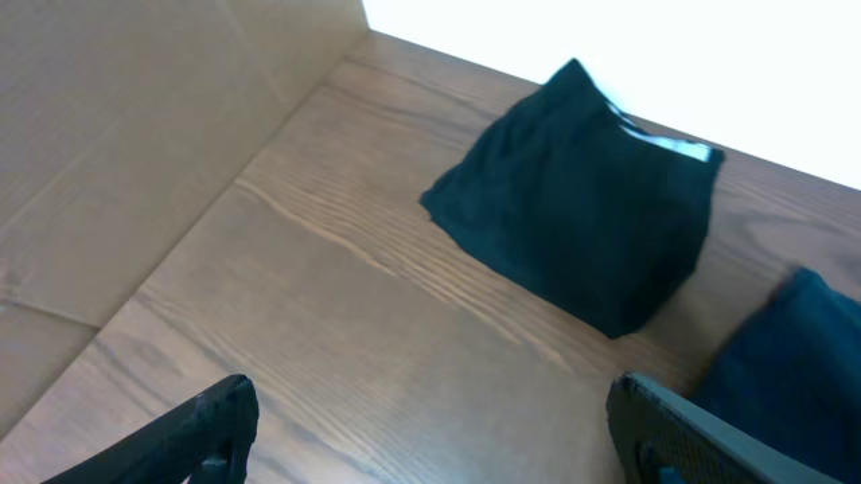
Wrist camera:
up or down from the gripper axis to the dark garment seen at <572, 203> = down
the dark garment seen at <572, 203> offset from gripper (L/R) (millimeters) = right by 160
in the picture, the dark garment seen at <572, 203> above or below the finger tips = above
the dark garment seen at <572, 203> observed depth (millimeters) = 503
